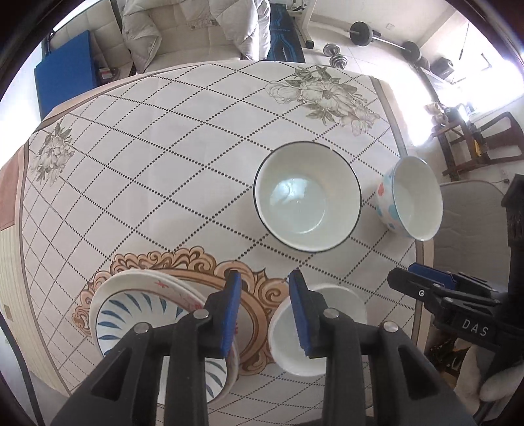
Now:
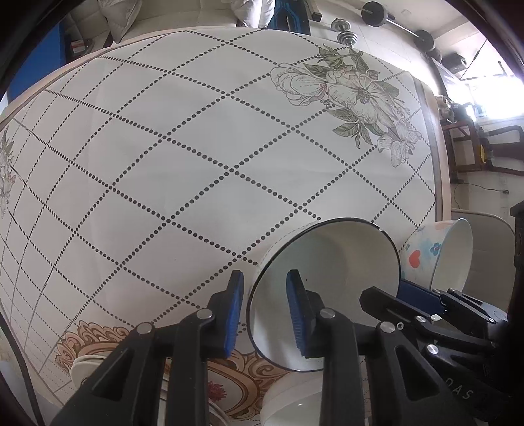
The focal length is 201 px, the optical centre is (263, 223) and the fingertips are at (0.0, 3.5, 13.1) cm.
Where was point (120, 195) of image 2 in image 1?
[174, 154]
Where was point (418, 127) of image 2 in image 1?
[375, 111]
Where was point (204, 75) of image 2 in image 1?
[225, 90]
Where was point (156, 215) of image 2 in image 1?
[198, 163]
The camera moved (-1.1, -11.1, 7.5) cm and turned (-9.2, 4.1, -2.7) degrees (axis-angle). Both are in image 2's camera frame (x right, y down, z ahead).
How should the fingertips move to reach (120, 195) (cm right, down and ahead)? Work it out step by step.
Same point in image 1: (174, 154)
Lens distortion: too large to triangulate
Estimated depth ≈ 13.6 cm
Right of the camera ≈ -11.9 cm
Down from the camera ≈ -2.3 cm
From the fingertips = (right, down, depth) − fingertips = (-11.9, -2.3, 13.6) − (0.0, 3.5, 13.1) = (-11.9, -5.8, 0.5) cm
Between the fingers? no
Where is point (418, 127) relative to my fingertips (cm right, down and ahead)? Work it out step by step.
Same point in image 1: (375, 111)
Lens distortion: too large to triangulate
Estimated depth ≈ 18.5 cm
Right of the camera ≈ 20.5 cm
Down from the camera ≈ -12.6 cm
From the fingertips = (right, down, depth) − fingertips = (20.5, -12.6, 18.5) − (0.0, 3.5, 13.1) = (20.5, -16.1, 5.4) cm
Between the fingers? no
